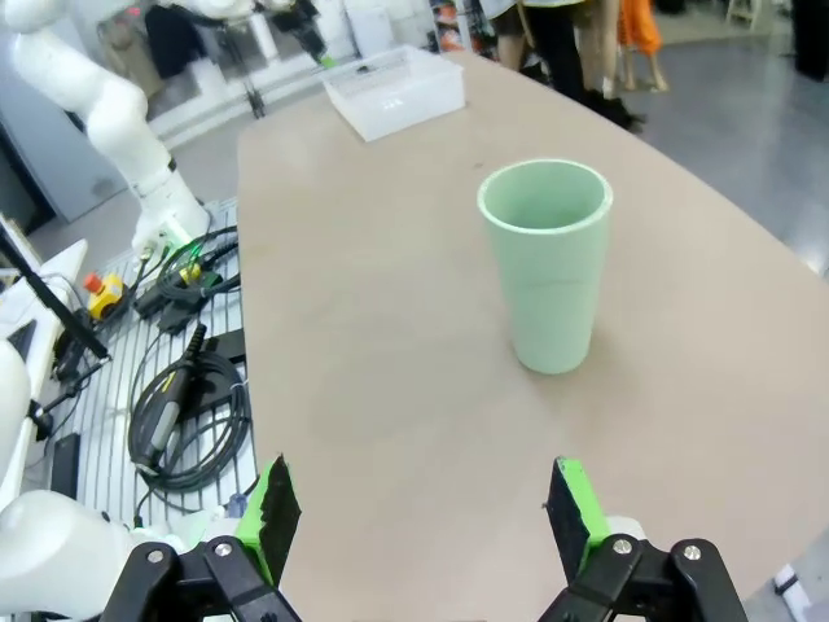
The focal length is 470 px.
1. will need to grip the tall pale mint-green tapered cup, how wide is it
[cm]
7.4 centimeters
